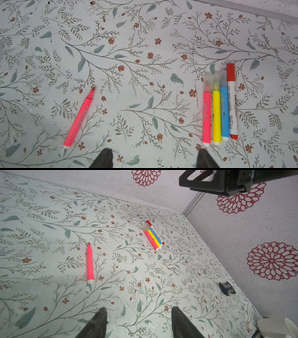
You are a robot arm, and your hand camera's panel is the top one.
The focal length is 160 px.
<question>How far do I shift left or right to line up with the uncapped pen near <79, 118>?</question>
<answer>For the fingers to line up with the uncapped pen near <79, 118>, the hand should shift 15.4 cm to the left.</answer>
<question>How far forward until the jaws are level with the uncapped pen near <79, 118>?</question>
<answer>Ignoring sideways offset, the uncapped pen near <79, 118> is ahead of the fingertips along the gripper's axis by 18.8 cm.</answer>
